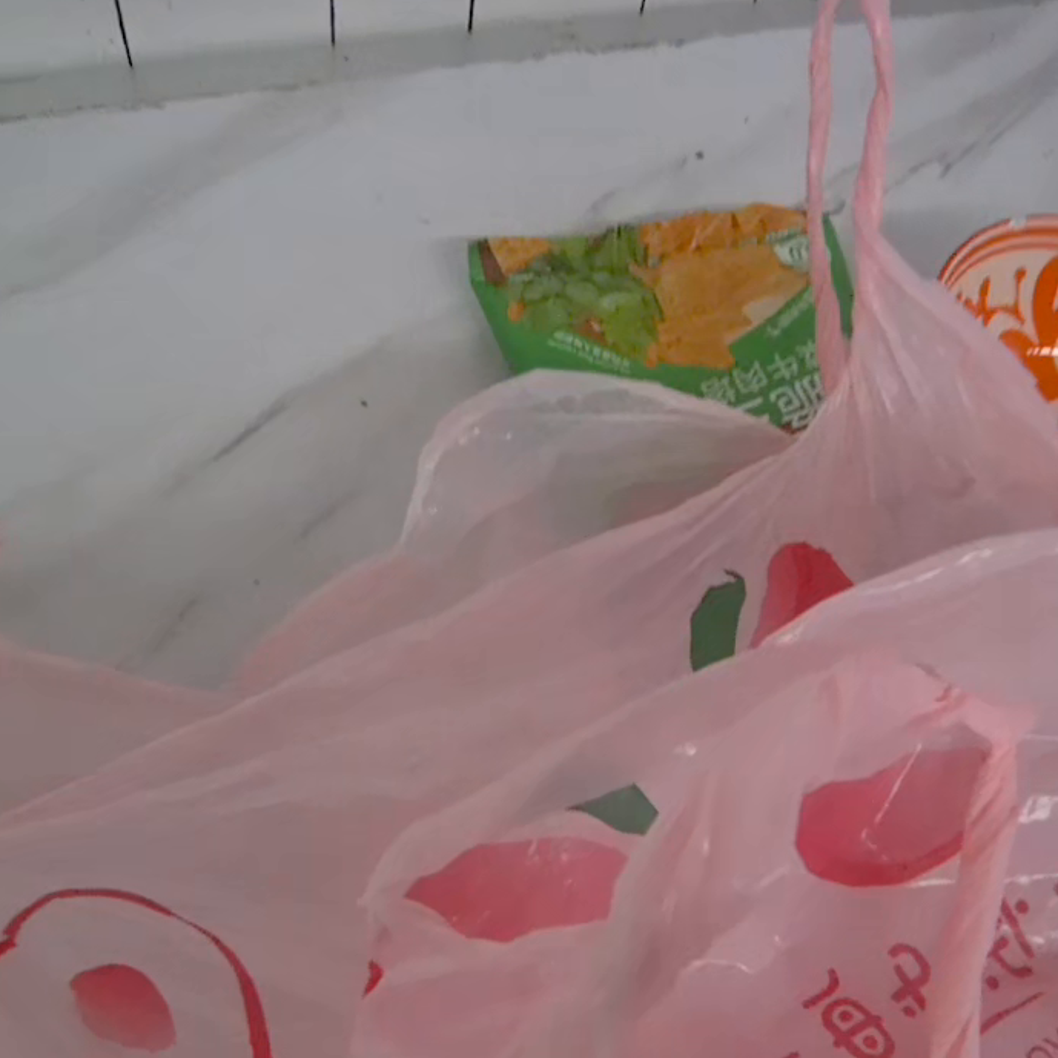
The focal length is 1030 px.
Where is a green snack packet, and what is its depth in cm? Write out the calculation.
Pixel: (679, 298)
Endpoints: (500, 347), (815, 312)
Apparent size = sqrt((815 - 500)^2 + (347 - 312)^2) = 317 px
Physical size: about 9.8 cm
Depth = focal length * physical size / apparent size = 1030 * 9.8 / 317 = 31.8 cm
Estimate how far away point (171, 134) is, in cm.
34.1
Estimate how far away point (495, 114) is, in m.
0.37
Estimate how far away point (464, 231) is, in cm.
34.7
